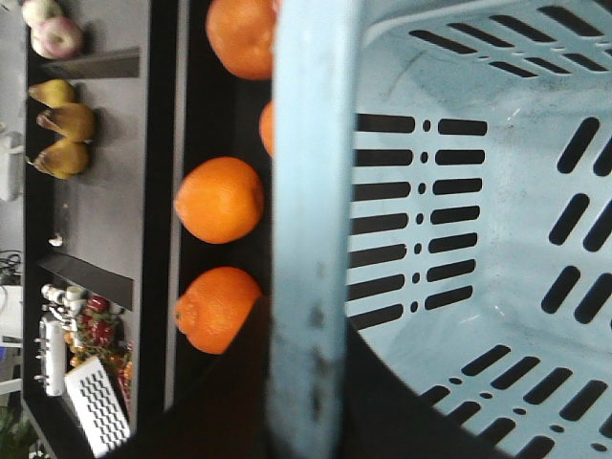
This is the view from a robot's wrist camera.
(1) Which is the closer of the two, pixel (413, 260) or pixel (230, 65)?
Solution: Pixel (413, 260)
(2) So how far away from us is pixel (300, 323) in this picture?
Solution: 3.1 in
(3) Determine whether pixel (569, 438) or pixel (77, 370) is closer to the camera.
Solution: Pixel (569, 438)
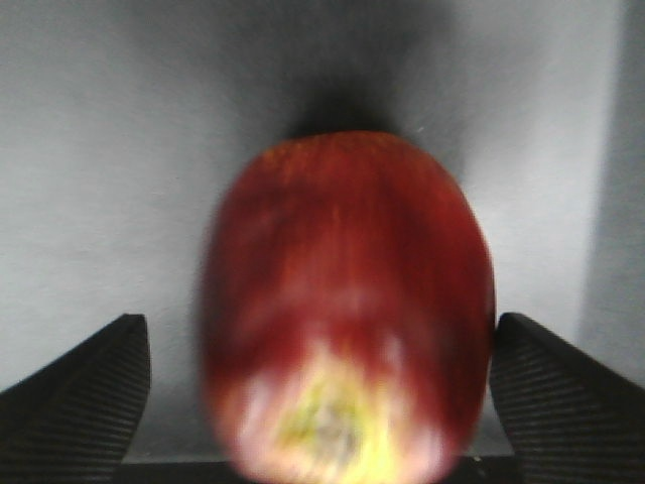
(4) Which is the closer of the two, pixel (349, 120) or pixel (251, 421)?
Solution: Pixel (251, 421)
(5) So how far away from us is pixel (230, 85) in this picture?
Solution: 5.3 in
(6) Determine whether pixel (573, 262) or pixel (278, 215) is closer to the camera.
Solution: Pixel (278, 215)
